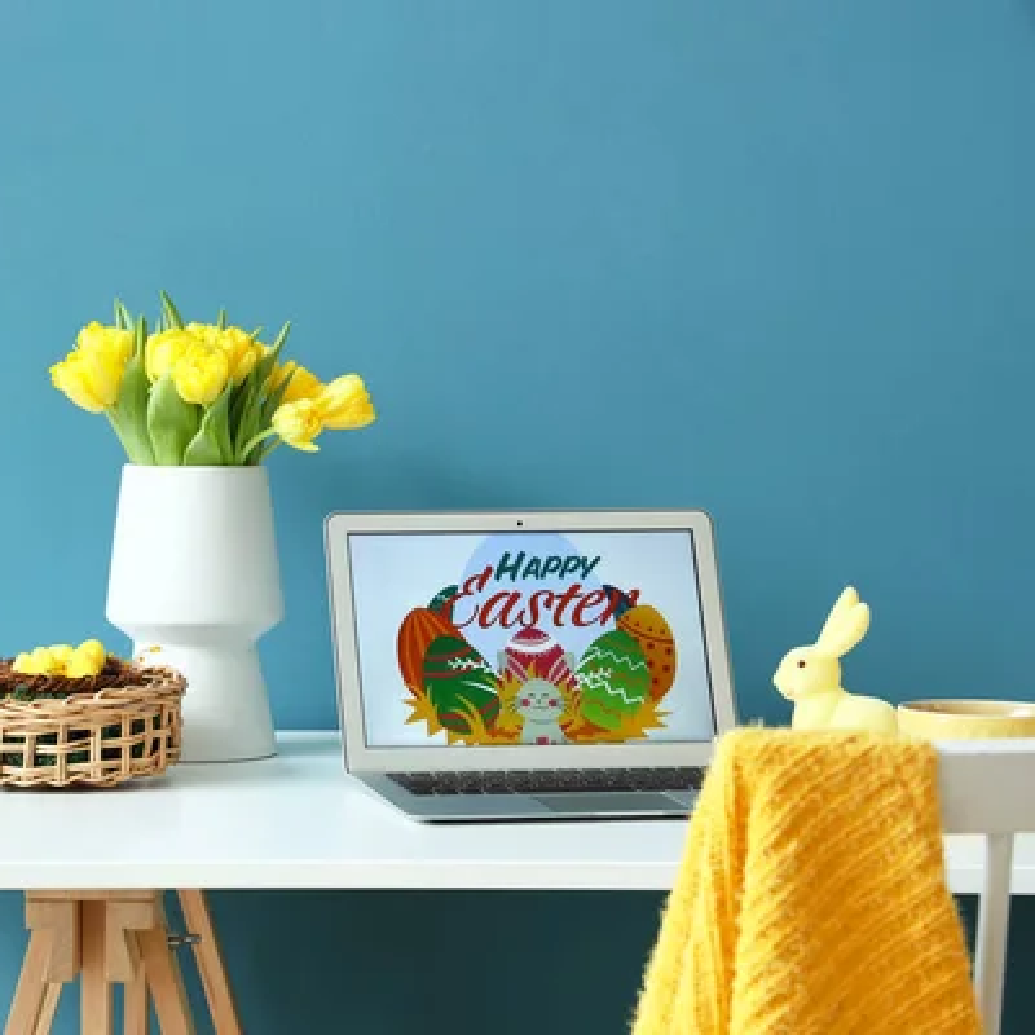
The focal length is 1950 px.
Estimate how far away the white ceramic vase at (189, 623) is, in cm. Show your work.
Edge pixels: (197, 466), (193, 763)
Physical span ≈ 24.2 cm
Span in pixels = √((197 − 193)² + (763 − 466)²) = 297 px
Distance = focal length × physical span ÷ span in pixels = 1950 × 24.2 ÷ 297 = 158.9 cm
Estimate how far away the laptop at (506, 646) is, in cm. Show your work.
Edge pixels: (333, 659), (731, 662)
Physical span ≈ 32.2 cm
Span in pixels = √((731 − 333)² + (662 − 659)²) = 398 px
Distance = focal length × physical span ÷ span in pixels = 1950 × 32.2 ÷ 398 = 157.8 cm
